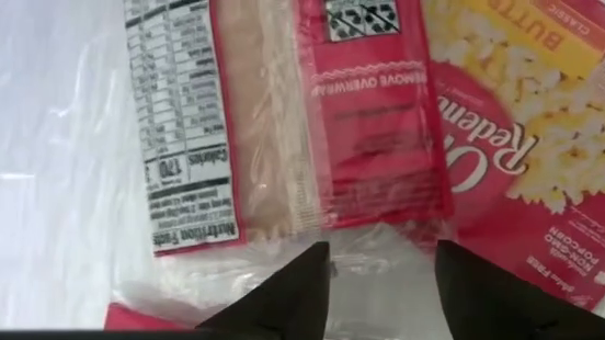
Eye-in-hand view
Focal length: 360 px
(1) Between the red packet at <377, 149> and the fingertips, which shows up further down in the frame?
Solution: the fingertips
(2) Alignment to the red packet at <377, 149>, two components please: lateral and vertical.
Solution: left by 0.1 inches, up by 1.3 inches
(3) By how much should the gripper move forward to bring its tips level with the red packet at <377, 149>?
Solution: 0.6 inches
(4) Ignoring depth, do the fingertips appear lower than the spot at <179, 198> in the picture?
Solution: yes
